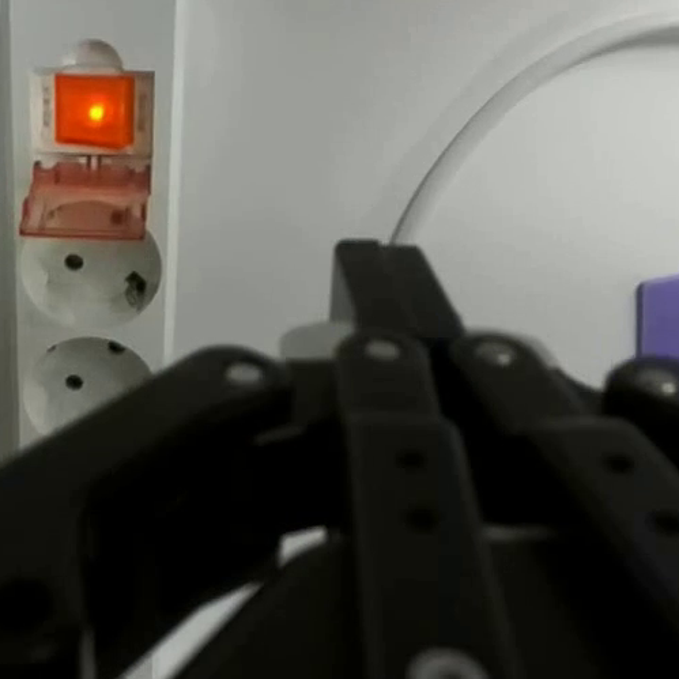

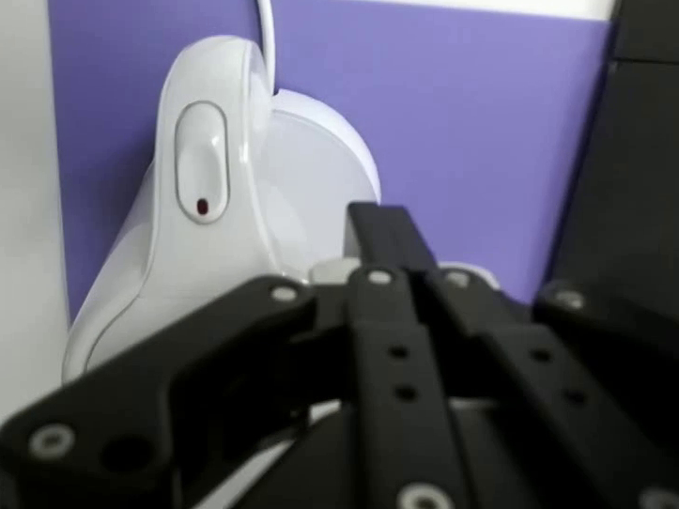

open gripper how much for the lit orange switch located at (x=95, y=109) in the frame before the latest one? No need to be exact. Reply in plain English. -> To fit around the lit orange switch located at (x=95, y=109) in the frame before the latest one, the fingers should spread 1 inch.
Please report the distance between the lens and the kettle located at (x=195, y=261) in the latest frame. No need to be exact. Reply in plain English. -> From the lens, the kettle located at (x=195, y=261) in the latest frame is about 9 inches away.
